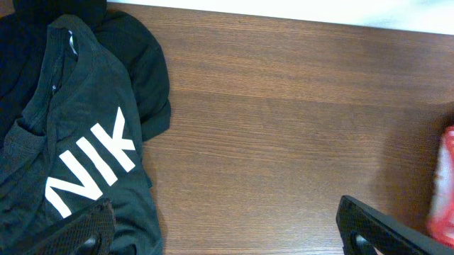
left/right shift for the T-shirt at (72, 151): 22.8 cm left
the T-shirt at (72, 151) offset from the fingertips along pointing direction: 21.5 cm
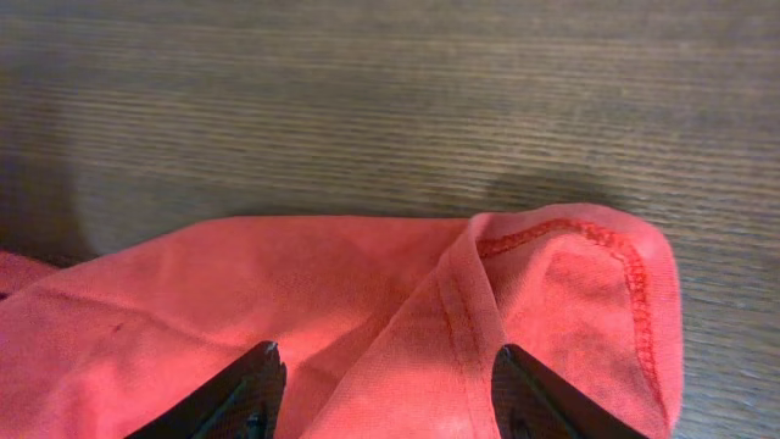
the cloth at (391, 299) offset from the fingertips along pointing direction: 3.3 cm
